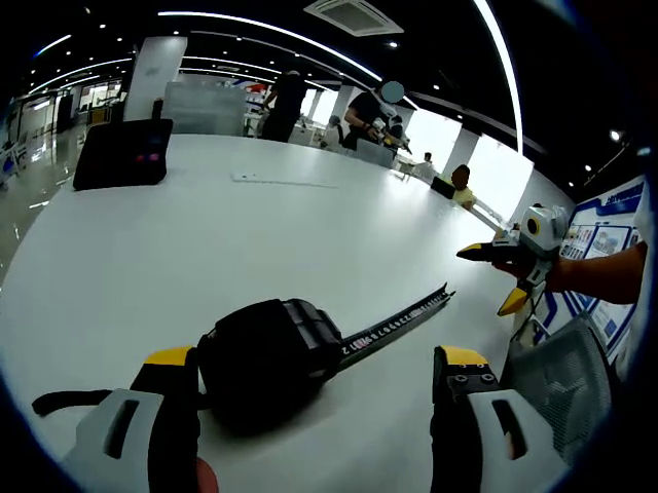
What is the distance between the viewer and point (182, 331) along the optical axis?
0.490 ft

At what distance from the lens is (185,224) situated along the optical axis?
0.263m

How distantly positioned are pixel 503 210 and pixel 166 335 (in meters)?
5.761

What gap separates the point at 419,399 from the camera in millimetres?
161

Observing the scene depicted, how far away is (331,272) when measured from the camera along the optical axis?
11.20 inches

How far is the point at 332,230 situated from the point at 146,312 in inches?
12.29

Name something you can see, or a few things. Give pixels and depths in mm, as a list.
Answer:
- case (269, 354): 86 mm

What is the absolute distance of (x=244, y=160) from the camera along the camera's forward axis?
0.576 meters

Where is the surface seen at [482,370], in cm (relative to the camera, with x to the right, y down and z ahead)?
(7.4, 5.6, 6.8)

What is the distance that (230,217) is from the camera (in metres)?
0.315

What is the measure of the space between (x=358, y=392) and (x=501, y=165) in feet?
19.039

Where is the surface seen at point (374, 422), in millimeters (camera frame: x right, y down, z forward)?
(43, 145, 135)

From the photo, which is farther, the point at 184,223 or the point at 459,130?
the point at 459,130

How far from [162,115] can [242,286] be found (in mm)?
959

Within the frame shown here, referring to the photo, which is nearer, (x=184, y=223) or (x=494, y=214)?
(x=184, y=223)

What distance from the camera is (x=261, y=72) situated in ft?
15.477

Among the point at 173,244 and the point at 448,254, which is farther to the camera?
the point at 448,254

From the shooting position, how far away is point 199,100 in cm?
71.4
